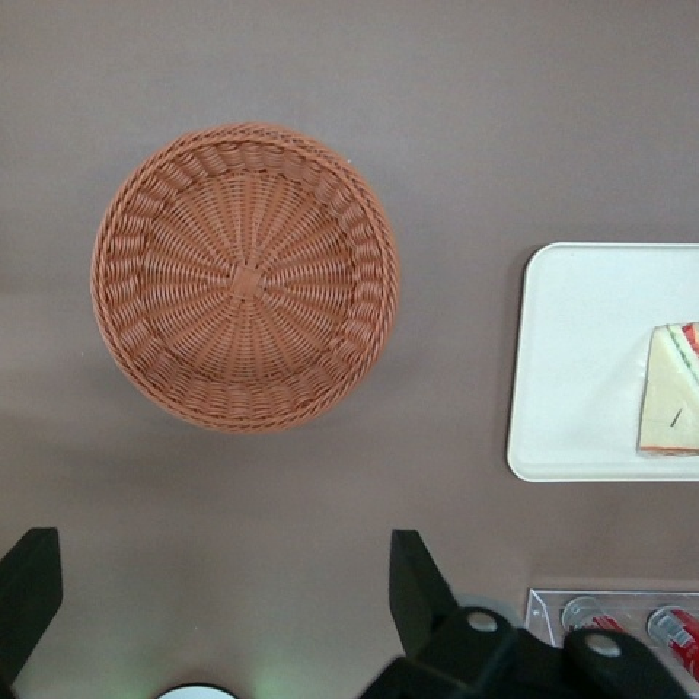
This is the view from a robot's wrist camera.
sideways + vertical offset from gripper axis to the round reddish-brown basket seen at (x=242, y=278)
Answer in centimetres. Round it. It's 2 centimetres to the left and 6 centimetres up in the gripper's frame.
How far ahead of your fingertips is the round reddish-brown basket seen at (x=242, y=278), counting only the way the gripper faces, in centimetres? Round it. 43 centimetres or so.
